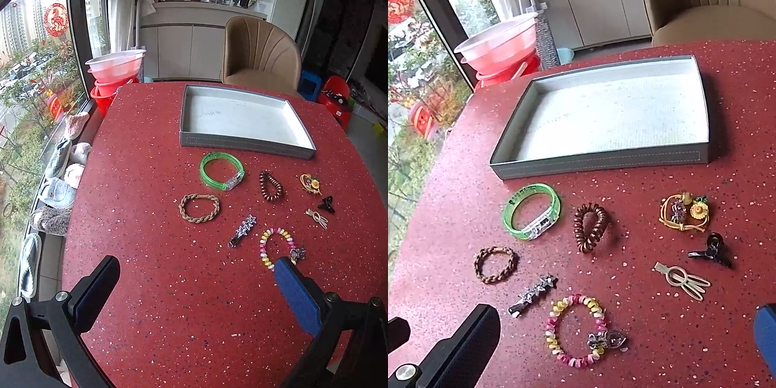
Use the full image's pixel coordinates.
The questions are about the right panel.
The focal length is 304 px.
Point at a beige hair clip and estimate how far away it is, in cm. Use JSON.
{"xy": [681, 280], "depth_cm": 28.1}
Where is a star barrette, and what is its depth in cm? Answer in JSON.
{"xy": [532, 296], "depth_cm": 30.1}
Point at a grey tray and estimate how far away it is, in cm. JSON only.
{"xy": [605, 163], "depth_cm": 36.8}
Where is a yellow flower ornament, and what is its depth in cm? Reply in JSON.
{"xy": [684, 213], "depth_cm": 31.4}
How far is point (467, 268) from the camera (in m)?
0.345
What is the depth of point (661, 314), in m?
0.272
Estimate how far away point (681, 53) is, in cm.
50.4
